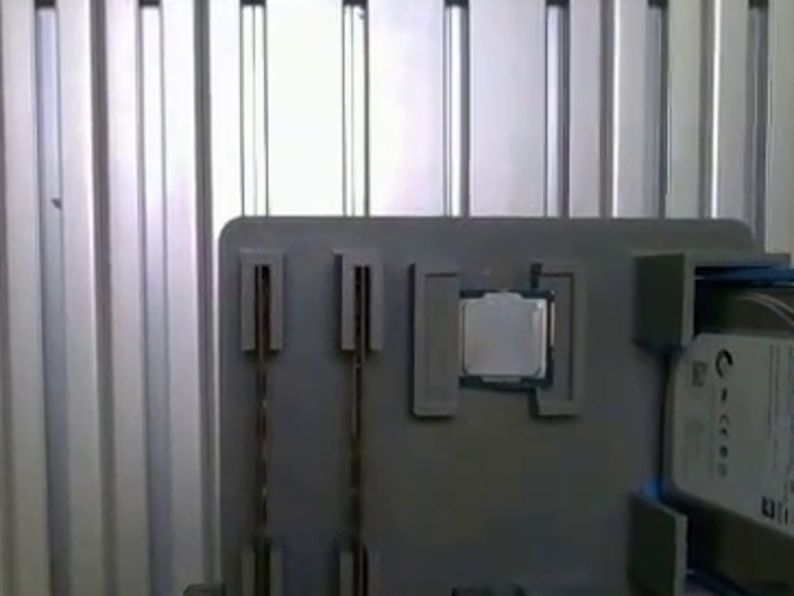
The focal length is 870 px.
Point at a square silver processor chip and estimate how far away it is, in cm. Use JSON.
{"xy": [507, 324], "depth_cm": 32.1}
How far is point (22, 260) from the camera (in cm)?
33.1
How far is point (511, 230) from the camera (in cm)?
32.7
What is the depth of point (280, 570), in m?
0.316
